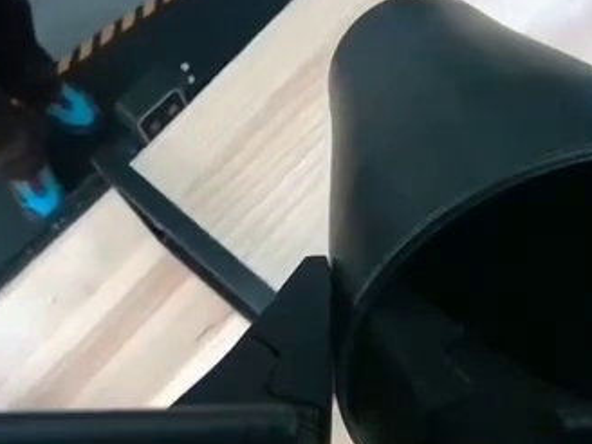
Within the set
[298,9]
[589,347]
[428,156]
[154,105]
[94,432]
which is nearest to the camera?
[94,432]

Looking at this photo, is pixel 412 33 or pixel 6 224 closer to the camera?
pixel 412 33

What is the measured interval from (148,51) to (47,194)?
416 millimetres

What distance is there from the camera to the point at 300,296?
8.7cm

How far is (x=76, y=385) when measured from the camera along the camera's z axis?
428 millimetres

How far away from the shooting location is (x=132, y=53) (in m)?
1.392

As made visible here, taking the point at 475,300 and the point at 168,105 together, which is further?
the point at 168,105

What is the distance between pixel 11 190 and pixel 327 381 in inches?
53.51

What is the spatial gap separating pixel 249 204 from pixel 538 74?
222mm

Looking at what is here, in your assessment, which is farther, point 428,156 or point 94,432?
point 428,156

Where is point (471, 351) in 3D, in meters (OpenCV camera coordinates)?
(0.021, 0.016, 0.073)

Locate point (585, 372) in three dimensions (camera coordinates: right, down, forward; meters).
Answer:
(0.060, 0.031, 0.123)

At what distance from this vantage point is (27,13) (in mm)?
1065

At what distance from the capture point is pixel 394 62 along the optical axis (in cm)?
13.1

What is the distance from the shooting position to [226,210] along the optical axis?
0.312m

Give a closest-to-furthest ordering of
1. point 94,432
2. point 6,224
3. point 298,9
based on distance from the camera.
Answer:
1. point 94,432
2. point 298,9
3. point 6,224

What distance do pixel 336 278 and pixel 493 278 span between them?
0.060 metres

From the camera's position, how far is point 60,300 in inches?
17.41

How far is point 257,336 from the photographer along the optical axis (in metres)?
0.074

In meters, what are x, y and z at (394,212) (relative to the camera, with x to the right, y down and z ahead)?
(0.014, -0.002, 0.085)

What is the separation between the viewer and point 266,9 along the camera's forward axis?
4.679 ft

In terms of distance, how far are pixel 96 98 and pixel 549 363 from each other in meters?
1.372

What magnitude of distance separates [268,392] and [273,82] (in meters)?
0.285
